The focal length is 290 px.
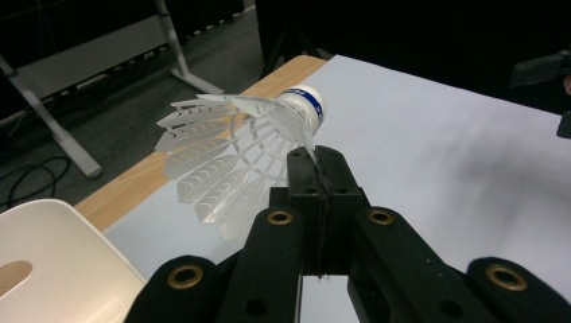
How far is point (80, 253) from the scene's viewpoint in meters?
0.249

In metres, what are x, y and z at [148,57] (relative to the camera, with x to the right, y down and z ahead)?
(-0.987, -0.757, 2.095)

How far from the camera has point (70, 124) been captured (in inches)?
65.01

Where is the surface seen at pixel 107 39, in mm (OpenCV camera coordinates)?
(-930, -638, 1509)

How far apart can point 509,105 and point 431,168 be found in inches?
8.34

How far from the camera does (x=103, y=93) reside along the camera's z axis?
184.7 centimetres

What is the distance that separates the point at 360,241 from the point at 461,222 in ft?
1.080

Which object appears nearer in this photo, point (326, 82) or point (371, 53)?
point (326, 82)

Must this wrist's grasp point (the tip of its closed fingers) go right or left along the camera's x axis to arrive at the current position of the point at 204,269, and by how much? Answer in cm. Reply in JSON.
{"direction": "left", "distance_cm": 2.6}

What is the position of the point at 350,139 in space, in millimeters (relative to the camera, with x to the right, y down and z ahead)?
(100, -35, 451)

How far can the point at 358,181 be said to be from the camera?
0.392m

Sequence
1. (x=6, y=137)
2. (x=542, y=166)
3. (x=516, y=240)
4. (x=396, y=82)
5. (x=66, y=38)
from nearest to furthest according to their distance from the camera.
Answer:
1. (x=516, y=240)
2. (x=542, y=166)
3. (x=396, y=82)
4. (x=6, y=137)
5. (x=66, y=38)

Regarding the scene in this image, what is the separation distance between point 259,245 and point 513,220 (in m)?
0.385

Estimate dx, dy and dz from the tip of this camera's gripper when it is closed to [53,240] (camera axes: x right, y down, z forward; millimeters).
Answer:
(-195, 55, 118)

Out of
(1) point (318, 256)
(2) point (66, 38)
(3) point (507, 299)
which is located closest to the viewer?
(3) point (507, 299)

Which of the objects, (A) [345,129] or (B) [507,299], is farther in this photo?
(A) [345,129]

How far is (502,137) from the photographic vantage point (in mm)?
428

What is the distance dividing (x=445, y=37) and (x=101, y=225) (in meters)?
1.009

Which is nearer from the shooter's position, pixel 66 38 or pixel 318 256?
pixel 318 256

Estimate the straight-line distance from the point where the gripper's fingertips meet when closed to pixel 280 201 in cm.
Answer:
2.5

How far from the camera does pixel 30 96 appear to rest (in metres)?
1.303

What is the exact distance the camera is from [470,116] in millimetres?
466

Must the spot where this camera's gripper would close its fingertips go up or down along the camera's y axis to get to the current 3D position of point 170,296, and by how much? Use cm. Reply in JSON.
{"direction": "down", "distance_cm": 1.6}

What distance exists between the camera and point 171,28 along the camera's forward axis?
1645mm

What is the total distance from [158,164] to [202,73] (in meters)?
1.627

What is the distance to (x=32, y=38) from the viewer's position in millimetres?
1353

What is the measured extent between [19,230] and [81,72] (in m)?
1.616
